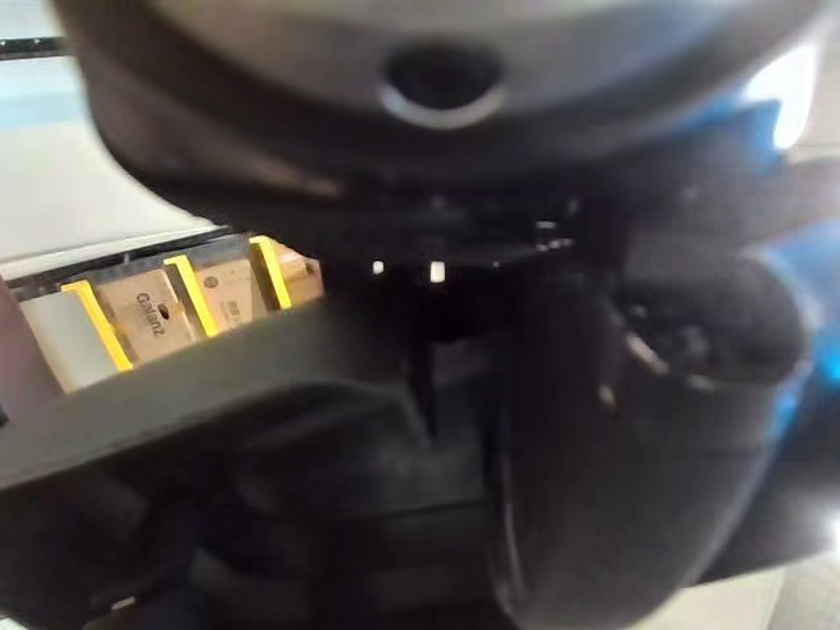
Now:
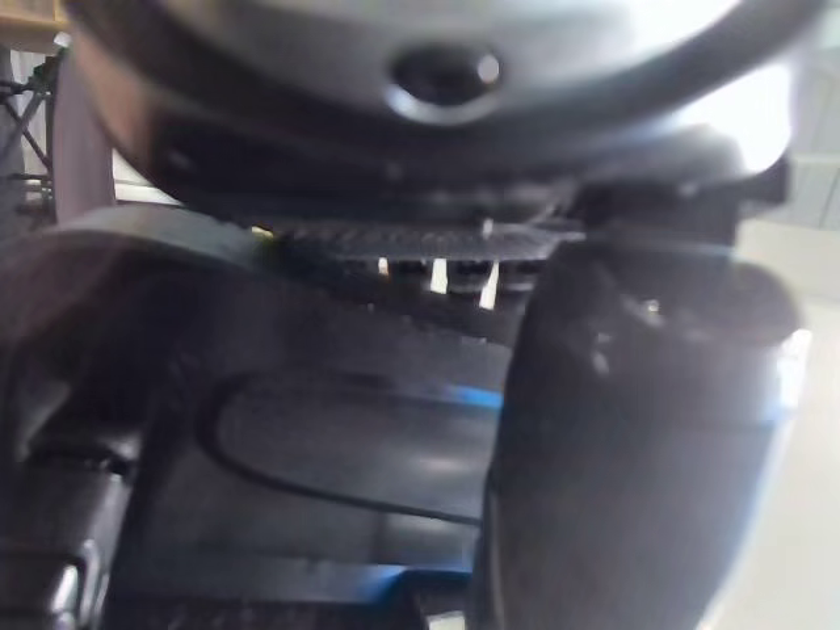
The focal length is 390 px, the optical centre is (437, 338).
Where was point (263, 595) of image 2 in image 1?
out of view
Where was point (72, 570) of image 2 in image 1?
out of view
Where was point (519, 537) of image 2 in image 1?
[408, 572]
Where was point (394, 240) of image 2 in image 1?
on the gripper
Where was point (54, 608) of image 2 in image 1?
out of view
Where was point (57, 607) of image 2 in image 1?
out of view
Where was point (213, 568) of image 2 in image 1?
out of view
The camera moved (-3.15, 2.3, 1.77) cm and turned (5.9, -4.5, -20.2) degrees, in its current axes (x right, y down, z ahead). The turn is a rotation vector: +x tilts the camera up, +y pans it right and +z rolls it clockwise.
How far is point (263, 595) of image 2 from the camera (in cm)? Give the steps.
In image 1: out of view, so can't triangulate
Estimated depth ≈ 9.2 cm
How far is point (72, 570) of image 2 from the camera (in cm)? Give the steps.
In image 1: out of view, so can't triangulate
Estimated depth ≈ 6.7 cm
